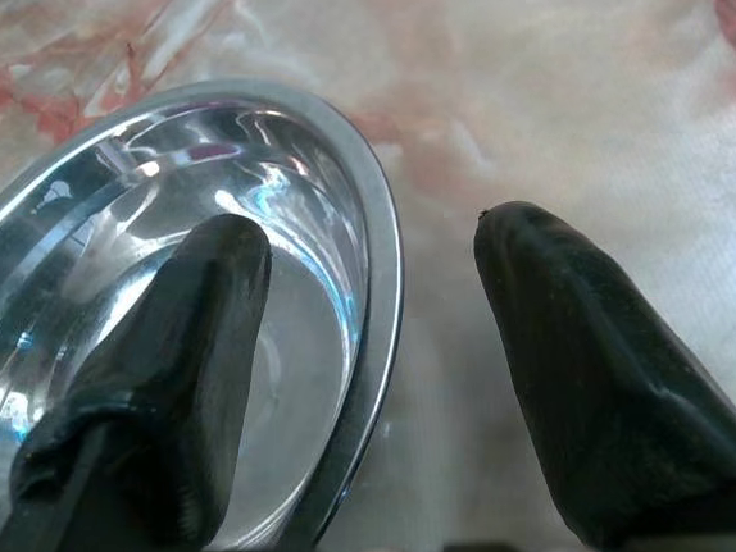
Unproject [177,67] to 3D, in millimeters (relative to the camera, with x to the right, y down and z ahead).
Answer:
(-93, -102, 250)

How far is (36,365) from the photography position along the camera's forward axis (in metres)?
0.156

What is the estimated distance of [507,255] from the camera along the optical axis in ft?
0.279

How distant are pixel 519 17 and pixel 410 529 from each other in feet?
0.523

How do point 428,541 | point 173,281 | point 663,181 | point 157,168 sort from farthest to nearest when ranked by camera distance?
point 157,168 > point 663,181 > point 428,541 > point 173,281

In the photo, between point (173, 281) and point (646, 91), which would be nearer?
point (173, 281)

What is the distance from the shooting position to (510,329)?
8.5cm

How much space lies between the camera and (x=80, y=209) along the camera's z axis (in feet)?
0.526

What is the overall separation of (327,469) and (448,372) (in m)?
0.047

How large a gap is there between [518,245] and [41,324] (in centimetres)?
14.7

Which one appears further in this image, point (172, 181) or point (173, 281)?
point (172, 181)

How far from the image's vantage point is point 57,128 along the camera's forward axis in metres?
0.268

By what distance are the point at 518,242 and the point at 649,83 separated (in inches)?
3.63

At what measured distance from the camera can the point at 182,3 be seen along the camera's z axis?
28.6cm

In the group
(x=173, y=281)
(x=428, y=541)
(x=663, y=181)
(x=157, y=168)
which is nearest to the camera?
(x=173, y=281)

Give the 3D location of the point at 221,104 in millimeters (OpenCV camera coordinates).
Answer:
(-38, -45, 134)

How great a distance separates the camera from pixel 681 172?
0.125 meters

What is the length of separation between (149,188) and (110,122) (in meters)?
0.022

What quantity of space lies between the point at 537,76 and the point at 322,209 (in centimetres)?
8.0

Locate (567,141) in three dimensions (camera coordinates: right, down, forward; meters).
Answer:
(0.054, -0.037, 0.141)

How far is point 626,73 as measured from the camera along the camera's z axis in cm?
14.6

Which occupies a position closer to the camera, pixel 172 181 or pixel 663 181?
pixel 663 181

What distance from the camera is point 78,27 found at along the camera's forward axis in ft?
1.082
